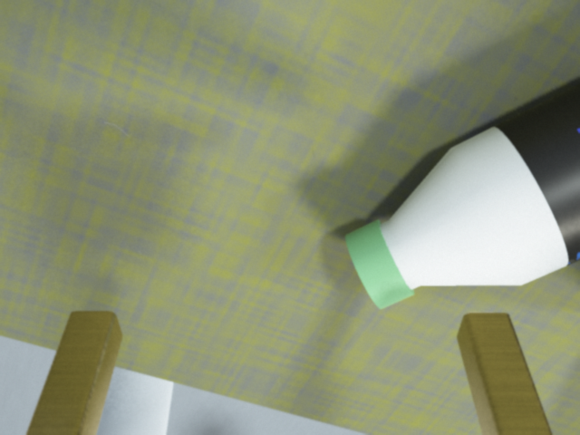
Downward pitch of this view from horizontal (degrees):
57°
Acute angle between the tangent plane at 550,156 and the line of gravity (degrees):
34°
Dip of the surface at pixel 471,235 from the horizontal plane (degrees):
37°
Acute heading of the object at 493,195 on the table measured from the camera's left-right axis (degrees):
29°
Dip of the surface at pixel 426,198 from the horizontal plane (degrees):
82°
